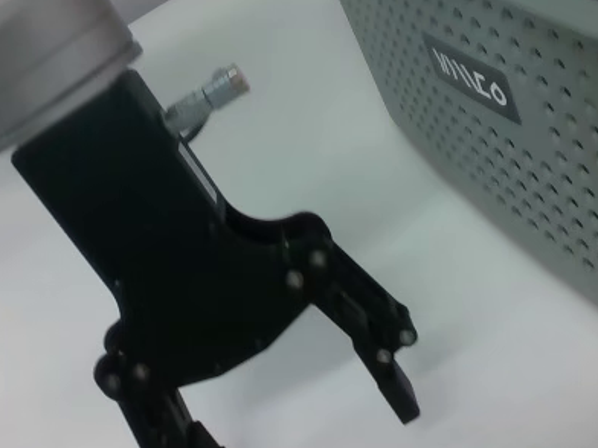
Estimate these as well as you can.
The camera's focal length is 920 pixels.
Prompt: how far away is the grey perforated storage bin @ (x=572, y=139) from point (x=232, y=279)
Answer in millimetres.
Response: 112

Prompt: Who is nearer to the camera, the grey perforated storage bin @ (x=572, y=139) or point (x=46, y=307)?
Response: grey perforated storage bin @ (x=572, y=139)

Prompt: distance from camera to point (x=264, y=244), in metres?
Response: 0.286

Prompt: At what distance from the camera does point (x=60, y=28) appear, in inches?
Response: 9.7

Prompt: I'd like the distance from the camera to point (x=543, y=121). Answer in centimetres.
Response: 29.3

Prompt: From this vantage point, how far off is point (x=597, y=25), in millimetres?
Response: 228

